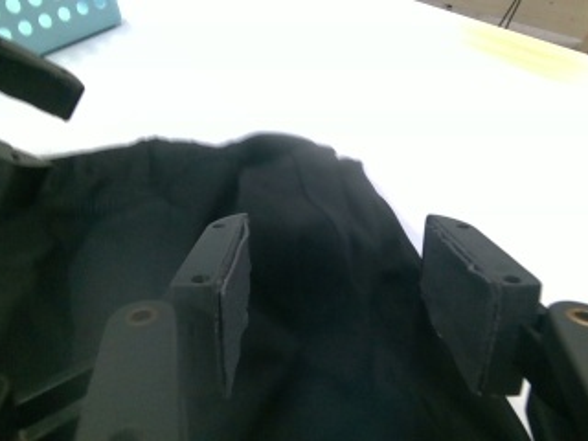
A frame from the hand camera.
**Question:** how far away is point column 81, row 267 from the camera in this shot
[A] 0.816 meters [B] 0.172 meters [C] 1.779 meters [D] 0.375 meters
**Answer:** [B]

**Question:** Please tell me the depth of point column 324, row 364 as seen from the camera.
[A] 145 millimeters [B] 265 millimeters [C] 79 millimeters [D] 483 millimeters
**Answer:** [A]

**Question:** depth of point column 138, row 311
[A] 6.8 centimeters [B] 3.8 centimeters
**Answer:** [A]

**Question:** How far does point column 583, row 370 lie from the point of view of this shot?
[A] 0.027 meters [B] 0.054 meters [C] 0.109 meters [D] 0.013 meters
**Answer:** [B]

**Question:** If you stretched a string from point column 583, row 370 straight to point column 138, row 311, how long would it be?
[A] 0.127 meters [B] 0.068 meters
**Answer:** [B]

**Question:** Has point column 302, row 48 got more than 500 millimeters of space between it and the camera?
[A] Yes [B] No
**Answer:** [B]

